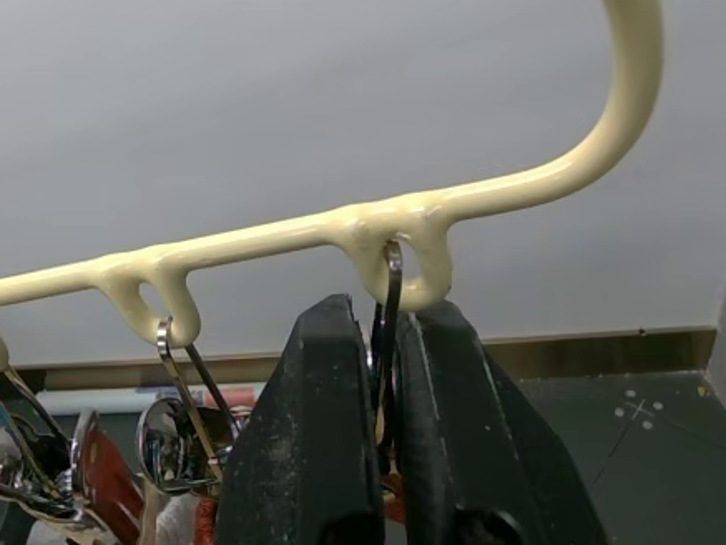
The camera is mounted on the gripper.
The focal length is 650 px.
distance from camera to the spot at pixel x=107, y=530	12 centimeters
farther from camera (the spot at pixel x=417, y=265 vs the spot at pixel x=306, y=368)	the spot at pixel x=417, y=265
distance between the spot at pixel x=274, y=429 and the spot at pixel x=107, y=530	7 centimeters
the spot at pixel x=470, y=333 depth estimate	9 centimeters
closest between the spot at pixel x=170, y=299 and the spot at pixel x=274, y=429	the spot at pixel x=274, y=429
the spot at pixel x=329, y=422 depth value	7 centimeters
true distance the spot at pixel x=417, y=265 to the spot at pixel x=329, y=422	3 centimeters
